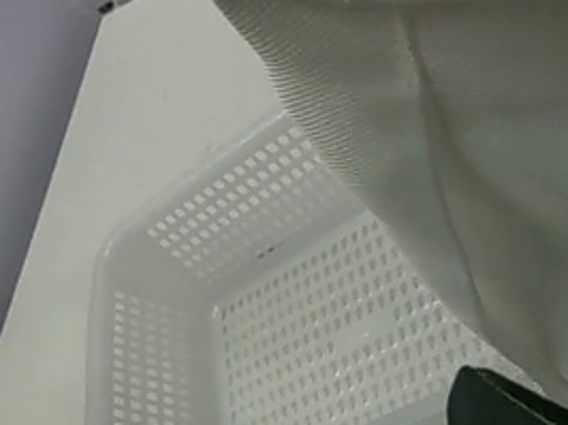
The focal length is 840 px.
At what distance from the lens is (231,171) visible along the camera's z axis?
0.641 m

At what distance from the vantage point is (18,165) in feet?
3.474

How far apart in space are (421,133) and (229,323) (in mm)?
550

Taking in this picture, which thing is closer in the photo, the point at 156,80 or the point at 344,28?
the point at 344,28

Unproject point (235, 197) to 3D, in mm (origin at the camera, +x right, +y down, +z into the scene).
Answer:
(-38, -11, 656)

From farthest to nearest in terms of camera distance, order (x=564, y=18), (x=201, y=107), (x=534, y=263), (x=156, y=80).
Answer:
1. (x=156, y=80)
2. (x=201, y=107)
3. (x=534, y=263)
4. (x=564, y=18)

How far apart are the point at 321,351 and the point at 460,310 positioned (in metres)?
0.421

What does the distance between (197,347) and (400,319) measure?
0.599 feet

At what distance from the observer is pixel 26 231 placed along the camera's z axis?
1.050 meters

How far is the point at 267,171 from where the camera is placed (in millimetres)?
638

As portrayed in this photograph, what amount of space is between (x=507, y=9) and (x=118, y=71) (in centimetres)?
95.9

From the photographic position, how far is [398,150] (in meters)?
0.153

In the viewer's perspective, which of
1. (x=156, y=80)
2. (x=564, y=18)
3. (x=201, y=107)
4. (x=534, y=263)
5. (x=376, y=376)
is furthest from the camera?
(x=156, y=80)

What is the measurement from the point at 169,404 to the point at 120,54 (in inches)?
22.12

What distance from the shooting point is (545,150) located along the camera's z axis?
0.145m

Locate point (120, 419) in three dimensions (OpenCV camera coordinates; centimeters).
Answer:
(-11.8, 14.9, 59.1)

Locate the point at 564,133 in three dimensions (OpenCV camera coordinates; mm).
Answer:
(45, -12, 140)

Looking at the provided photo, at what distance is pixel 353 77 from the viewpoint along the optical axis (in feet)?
0.462

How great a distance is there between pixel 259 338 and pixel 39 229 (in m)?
0.447

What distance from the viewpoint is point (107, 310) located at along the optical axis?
0.643 metres

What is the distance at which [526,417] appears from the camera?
0.112m

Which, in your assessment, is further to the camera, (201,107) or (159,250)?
(201,107)

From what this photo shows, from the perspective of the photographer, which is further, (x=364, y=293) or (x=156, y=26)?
(x=156, y=26)
